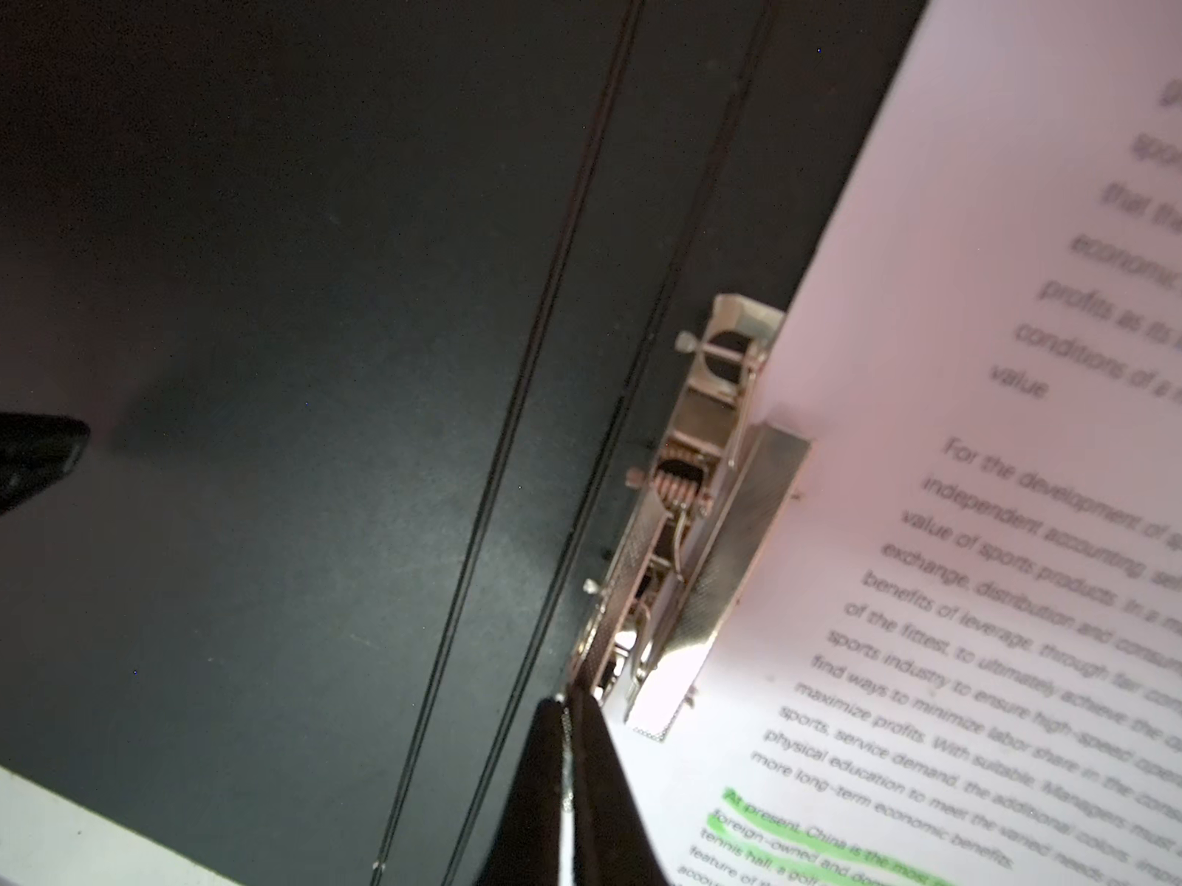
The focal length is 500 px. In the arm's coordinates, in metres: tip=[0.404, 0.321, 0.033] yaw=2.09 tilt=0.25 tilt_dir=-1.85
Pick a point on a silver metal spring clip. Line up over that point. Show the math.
Silver metal spring clip: pixel (709, 537)
Going straight down, the gripper lands at: (570, 660)
Offset right in the picture ≈ 0.028 m
Offset up in the picture ≈ 0.030 m
Picture right, in the arm's axes = (cos(yaw), sin(yaw)) = (cos(2.09), sin(2.09)) = (-0.496, 0.868)
Picture up, in the arm's axes = (-sin(yaw), cos(yaw)) = (-0.868, -0.496)
Move = offset right × picture right + offset up × picture up = 0.028 × (-0.496, 0.868) + 0.030 × (-0.868, -0.496) = (-0.040, 0.009) m
Goal = tip + move = (0.404, 0.321) + (-0.040, 0.009) = (0.364, 0.330) m
Length of the move = √((-0.040)² + 0.009²) = 0.041 m
Already lined up (within 0.02 m)? 0.041 ≥ 0.02, so no
